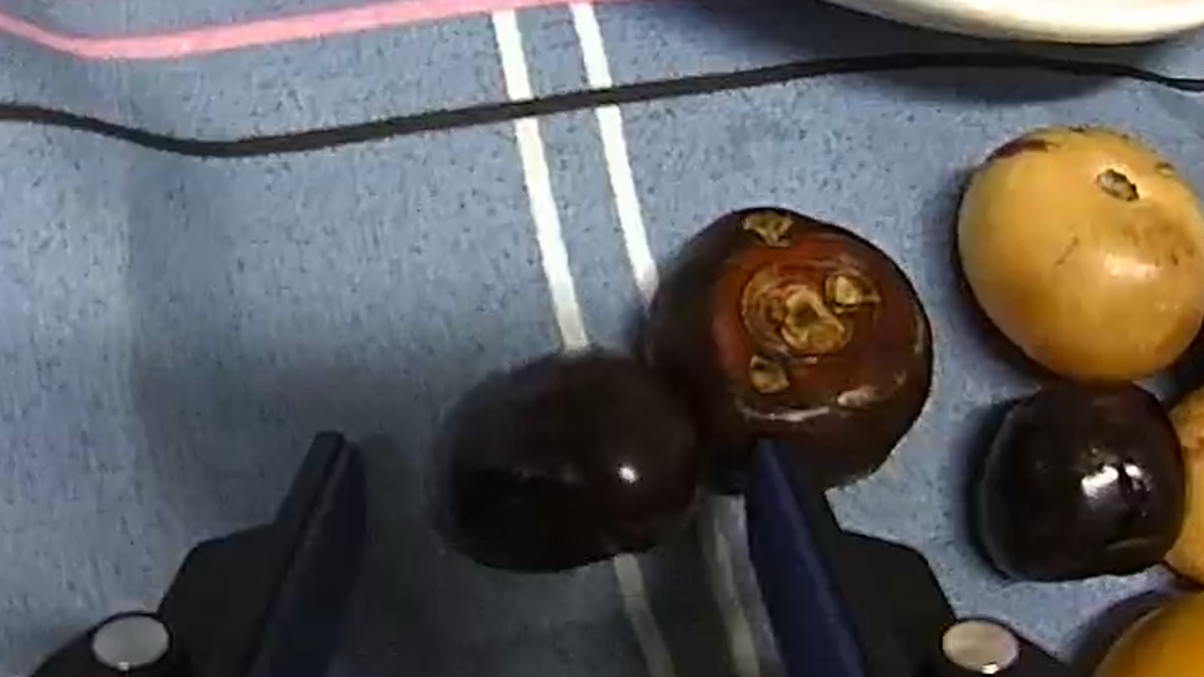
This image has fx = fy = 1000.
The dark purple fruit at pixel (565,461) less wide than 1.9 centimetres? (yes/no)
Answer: no
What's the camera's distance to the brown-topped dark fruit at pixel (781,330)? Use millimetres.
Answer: about 130 millimetres
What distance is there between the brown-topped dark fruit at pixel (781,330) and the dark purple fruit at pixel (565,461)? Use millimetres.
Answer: about 35 millimetres
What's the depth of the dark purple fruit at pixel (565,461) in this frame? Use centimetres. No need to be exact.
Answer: about 11 centimetres
